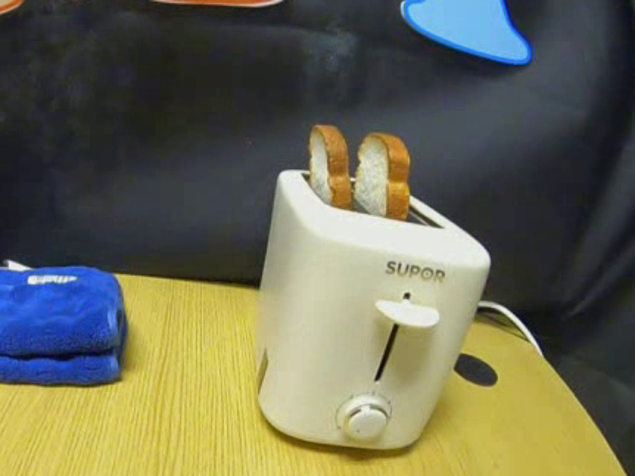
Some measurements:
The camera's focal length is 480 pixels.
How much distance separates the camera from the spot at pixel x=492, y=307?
58.5 cm
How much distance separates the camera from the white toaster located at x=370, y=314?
27.1 cm
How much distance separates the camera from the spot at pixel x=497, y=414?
40.2 cm
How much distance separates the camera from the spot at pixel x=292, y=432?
29.6 cm
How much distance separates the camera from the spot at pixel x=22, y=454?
21.9 cm
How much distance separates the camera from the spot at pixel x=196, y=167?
50.2 cm
